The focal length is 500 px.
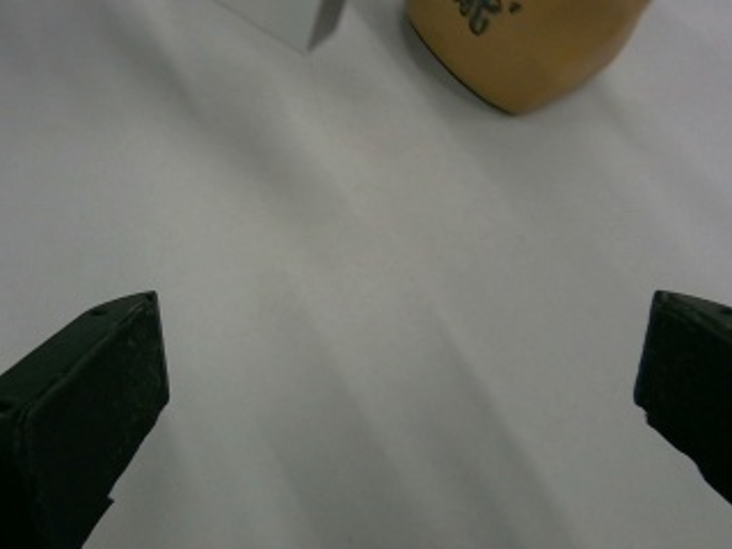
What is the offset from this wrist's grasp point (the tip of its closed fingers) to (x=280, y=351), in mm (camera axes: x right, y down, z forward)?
(-30, 15, 23)

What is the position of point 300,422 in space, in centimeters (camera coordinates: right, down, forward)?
(-1.7, 3.8, 12.9)

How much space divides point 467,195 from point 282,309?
7.3 centimetres

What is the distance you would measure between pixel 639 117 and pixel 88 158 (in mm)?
199

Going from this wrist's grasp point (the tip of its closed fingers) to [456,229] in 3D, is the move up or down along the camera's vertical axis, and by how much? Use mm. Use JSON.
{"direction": "up", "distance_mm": 21}

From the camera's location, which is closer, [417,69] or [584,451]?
[584,451]

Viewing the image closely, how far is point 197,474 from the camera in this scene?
0.12m

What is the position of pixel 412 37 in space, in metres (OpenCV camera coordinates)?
(0.018, -0.093, 0.196)

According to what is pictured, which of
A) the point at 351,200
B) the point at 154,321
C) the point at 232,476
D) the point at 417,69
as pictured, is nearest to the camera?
the point at 154,321

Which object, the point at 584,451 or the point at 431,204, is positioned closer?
the point at 584,451

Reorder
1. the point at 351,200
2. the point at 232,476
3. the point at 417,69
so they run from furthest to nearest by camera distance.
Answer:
the point at 417,69 > the point at 351,200 > the point at 232,476

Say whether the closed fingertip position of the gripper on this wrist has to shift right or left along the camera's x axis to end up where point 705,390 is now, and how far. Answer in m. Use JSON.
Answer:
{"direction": "right", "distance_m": 0.046}

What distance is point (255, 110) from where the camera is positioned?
0.17 meters

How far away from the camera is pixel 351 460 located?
127 mm

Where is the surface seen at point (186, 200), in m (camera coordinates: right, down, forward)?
(-0.055, -0.023, 0.151)

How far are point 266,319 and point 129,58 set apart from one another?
109 mm

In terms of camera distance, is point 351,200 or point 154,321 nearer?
point 154,321

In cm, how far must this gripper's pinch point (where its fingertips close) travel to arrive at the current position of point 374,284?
3.6

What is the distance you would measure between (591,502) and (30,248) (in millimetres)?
168

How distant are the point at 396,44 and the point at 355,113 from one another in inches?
1.57

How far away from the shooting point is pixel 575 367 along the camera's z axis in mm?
147

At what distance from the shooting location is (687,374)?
0.08 metres

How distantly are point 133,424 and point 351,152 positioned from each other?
0.12 m

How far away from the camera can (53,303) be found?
13.2cm

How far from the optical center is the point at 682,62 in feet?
0.70

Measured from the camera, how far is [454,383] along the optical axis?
140 millimetres

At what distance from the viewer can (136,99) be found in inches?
6.45
